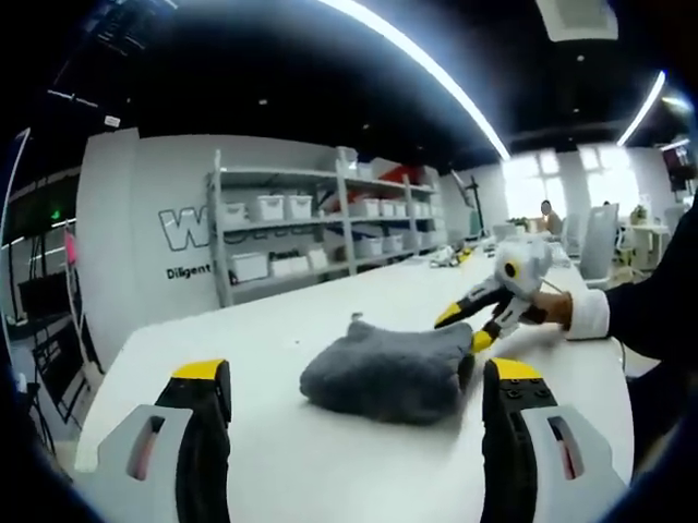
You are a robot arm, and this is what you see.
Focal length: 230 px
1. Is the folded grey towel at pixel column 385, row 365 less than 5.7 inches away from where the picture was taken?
No
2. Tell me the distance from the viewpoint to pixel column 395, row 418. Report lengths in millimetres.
211 millimetres
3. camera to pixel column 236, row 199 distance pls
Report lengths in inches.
96.1 inches
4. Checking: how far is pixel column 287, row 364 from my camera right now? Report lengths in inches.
14.9 inches
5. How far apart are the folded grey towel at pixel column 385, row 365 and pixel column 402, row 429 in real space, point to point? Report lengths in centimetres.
7.8 centimetres
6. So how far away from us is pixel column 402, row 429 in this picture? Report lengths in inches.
7.5 inches
